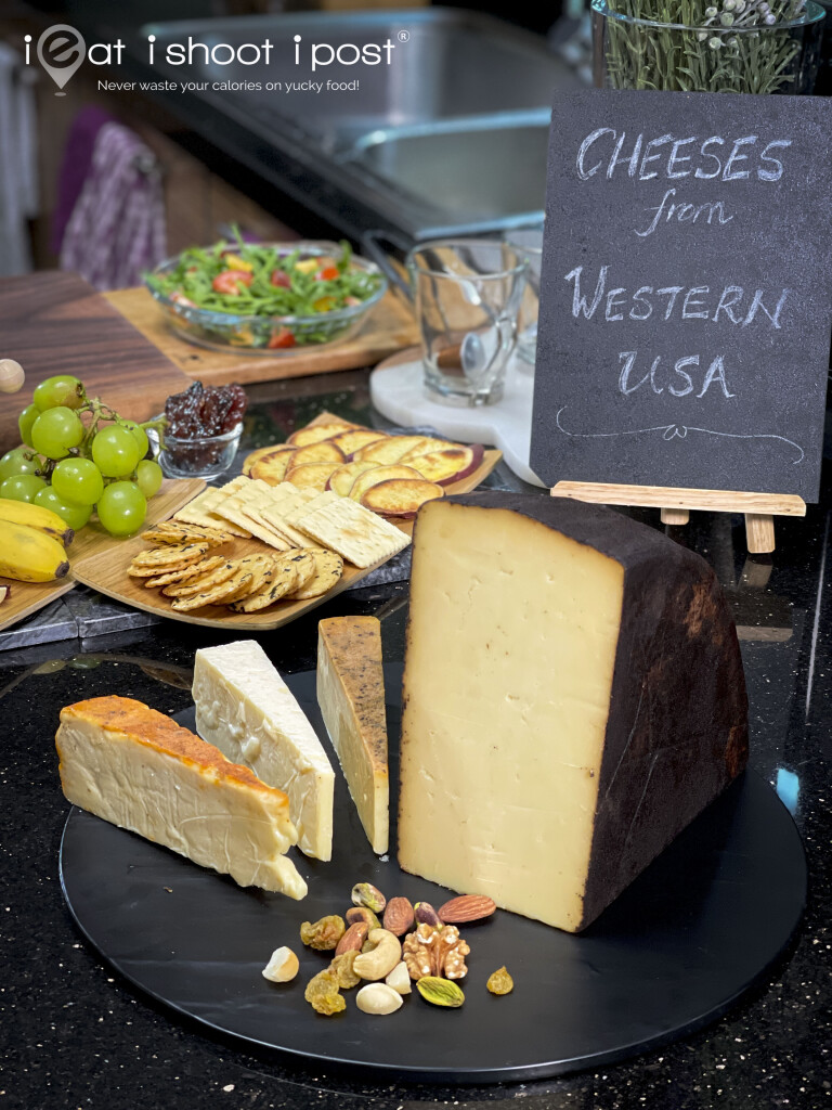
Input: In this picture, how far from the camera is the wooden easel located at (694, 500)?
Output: Approximately 120.2 centimetres.
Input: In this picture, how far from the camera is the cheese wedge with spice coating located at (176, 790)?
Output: Approximately 90.4 centimetres.
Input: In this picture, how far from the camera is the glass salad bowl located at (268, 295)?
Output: Approximately 154.8 centimetres.
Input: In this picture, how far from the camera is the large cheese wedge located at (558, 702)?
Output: Approximately 85.8 centimetres.
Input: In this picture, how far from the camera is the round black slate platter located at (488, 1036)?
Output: Approximately 81.5 centimetres.
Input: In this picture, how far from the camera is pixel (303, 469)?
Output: Approximately 127.8 centimetres.
